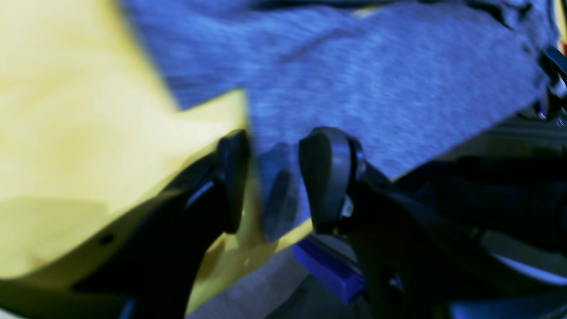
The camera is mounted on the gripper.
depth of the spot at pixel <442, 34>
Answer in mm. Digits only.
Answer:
182
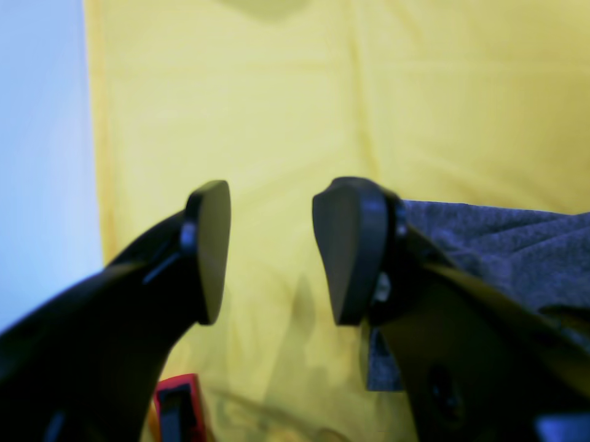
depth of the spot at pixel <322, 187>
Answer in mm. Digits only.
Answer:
263
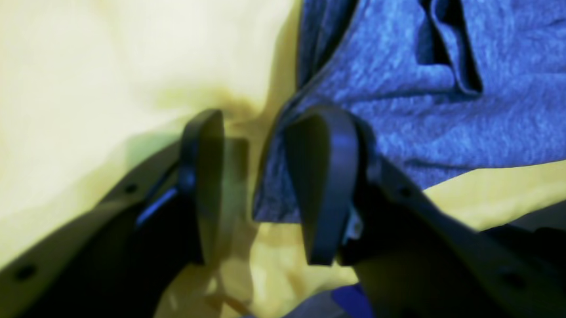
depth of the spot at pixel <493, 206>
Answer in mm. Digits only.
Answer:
220
